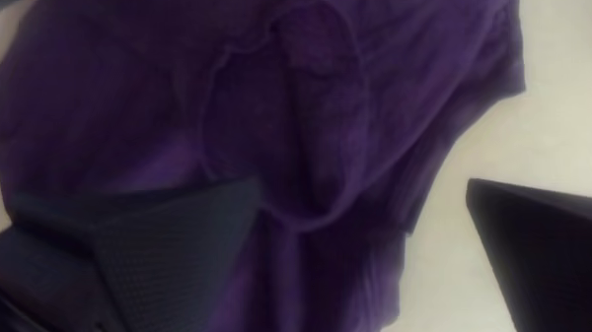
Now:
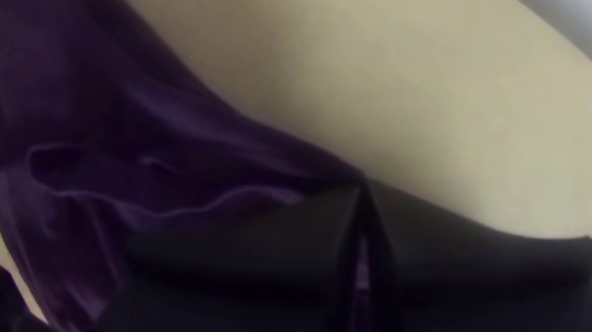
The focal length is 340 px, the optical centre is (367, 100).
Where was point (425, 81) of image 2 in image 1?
out of view
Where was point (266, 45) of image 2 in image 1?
out of view
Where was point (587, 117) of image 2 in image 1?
out of view
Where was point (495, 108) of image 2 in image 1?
out of view
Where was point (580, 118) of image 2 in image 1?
out of view
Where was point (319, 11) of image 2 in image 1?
out of view
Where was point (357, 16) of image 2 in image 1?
out of view
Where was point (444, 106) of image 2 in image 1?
out of view
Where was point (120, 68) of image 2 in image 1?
out of view
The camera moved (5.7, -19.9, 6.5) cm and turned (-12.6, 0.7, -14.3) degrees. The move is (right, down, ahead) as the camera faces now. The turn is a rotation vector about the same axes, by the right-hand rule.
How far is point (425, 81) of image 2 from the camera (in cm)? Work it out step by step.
Match in image 1: out of view, so can't triangulate
Depth: about 16.9 cm
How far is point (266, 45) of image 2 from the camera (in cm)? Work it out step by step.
Match in image 1: out of view, so can't triangulate
Depth: about 16.9 cm
